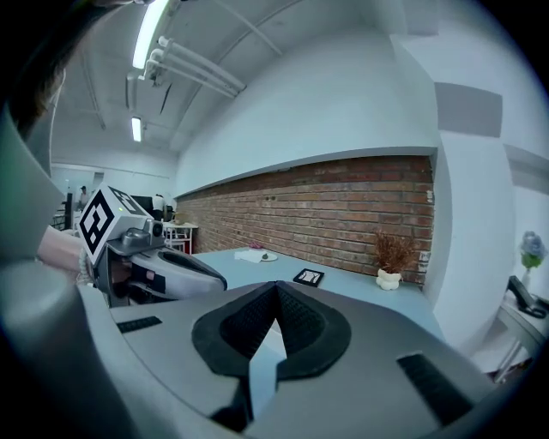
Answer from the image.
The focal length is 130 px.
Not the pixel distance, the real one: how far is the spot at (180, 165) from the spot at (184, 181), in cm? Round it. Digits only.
127

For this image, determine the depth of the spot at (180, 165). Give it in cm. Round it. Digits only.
337

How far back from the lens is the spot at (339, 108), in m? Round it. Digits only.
0.62

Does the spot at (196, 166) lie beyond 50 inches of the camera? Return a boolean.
True

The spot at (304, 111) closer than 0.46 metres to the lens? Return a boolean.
False

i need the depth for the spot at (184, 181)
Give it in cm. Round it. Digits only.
272

